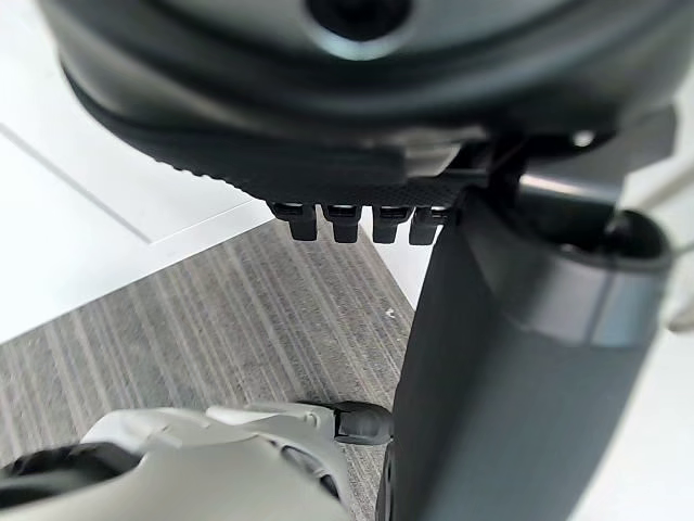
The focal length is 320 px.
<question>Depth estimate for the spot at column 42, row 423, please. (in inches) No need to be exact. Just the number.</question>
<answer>23</answer>
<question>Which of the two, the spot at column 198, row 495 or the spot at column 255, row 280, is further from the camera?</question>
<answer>spot at column 255, row 280</answer>
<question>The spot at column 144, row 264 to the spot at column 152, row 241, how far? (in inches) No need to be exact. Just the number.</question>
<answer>3</answer>
